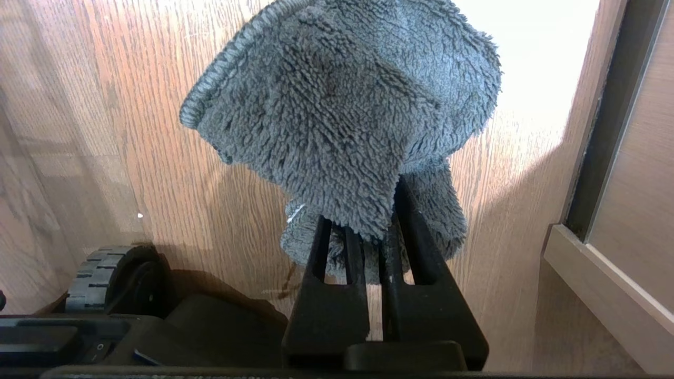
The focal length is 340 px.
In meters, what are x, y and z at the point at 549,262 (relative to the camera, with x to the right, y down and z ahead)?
(0.274, 0.088, 0.436)

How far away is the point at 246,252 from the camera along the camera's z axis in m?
0.560

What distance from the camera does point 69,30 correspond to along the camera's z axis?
0.417m

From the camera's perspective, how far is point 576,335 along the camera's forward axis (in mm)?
496

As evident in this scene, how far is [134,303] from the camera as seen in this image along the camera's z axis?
1.602ft

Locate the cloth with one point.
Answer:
[342, 105]

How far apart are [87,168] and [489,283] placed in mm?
607

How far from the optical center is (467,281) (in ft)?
1.558

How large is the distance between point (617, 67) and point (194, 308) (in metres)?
0.634

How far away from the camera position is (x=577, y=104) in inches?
14.23

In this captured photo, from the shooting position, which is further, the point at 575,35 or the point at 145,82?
the point at 145,82

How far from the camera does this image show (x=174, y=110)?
45.9cm

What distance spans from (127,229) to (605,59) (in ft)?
2.207

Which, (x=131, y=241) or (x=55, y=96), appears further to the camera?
(x=131, y=241)

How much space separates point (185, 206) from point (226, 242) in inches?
3.39

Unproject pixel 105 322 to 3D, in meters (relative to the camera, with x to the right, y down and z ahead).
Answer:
(-0.279, 0.153, 0.404)

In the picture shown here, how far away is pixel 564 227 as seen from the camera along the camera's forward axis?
16.43 inches
